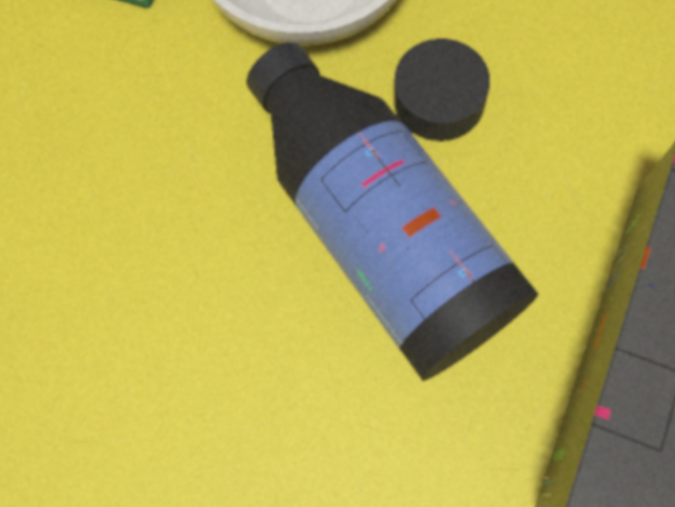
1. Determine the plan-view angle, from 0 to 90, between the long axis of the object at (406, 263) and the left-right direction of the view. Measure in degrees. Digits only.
56
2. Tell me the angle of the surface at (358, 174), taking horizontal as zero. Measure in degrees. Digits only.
11
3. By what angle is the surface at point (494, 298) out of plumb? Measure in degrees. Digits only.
77
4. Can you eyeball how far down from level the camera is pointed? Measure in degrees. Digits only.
71
